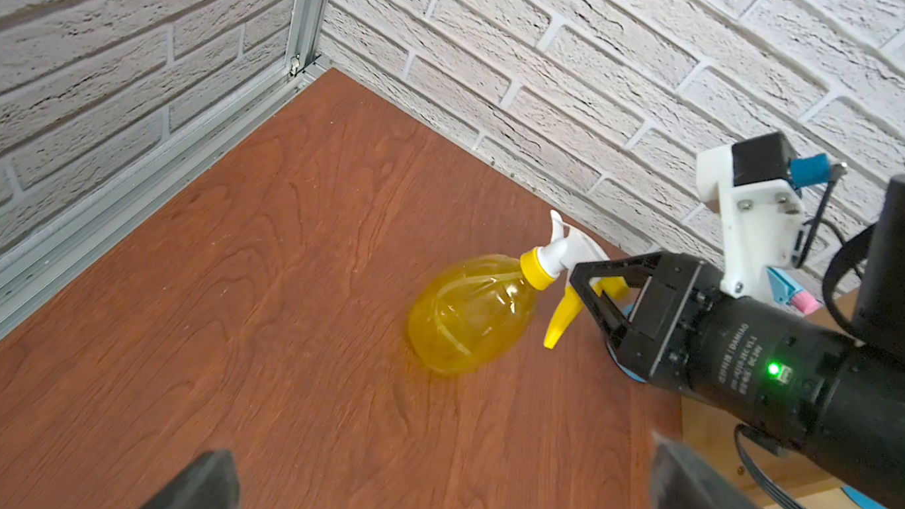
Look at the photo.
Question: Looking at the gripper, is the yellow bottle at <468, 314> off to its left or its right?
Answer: right

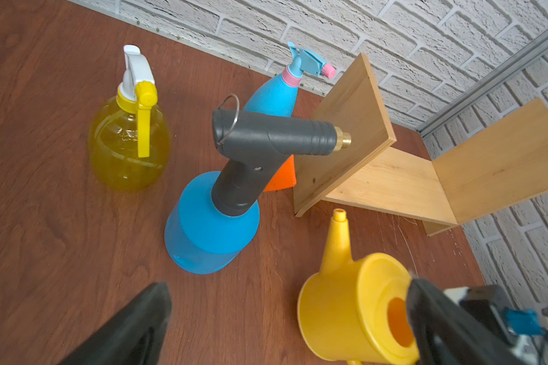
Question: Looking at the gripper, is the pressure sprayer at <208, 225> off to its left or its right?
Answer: left

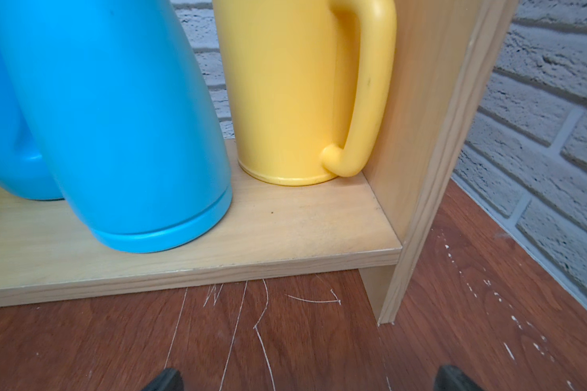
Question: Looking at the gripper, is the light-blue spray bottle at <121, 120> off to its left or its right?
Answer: left

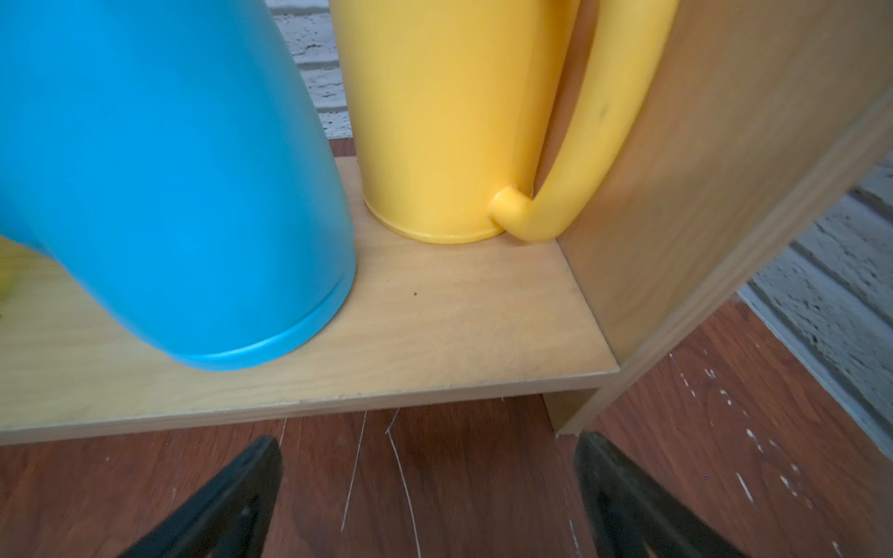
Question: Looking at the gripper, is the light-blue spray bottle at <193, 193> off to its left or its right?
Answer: left

